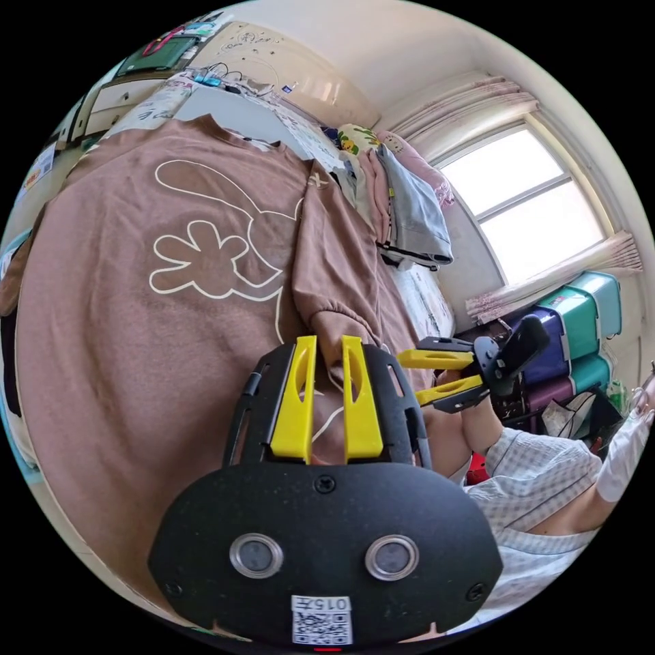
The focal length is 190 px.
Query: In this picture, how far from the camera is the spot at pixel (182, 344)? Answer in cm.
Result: Somewhere near 11.5 cm.
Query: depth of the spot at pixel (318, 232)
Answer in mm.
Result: About 292 mm.
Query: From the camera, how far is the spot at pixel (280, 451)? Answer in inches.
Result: It's about 2.4 in away.
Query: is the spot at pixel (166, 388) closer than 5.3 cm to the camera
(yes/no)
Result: no
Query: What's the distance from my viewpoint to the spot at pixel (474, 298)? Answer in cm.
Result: About 131.3 cm.
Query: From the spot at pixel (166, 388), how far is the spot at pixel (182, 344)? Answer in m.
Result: It's about 0.034 m.
